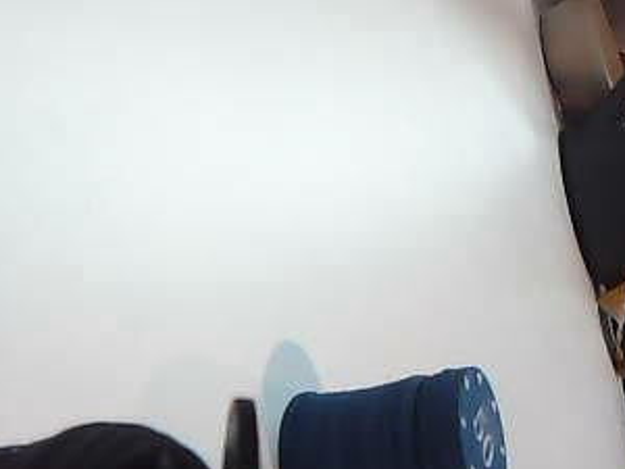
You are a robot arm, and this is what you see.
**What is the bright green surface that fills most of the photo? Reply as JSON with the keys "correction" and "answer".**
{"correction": "The surface is white, not bright green.", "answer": "a plain, smooth white surface"}

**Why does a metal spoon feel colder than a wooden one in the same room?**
Metal conducts heat away from your hand faster than wood does, so it feels colder even at the same temperature.

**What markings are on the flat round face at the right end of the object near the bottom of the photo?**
It has pale printed characters in the middle and small pale marks around its rim.

**What depth does the camera see the chip at (x=369, y=457) at? In centimeters, please.**
Roughly 25.4 cm.

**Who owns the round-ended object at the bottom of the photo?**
I can't tell who owns it from the photo.

**Would you say the spot at pixel (x=113, y=405) or the spot at pixel (x=307, y=132) is farther from the camera?**
Farther: the spot at pixel (x=307, y=132)

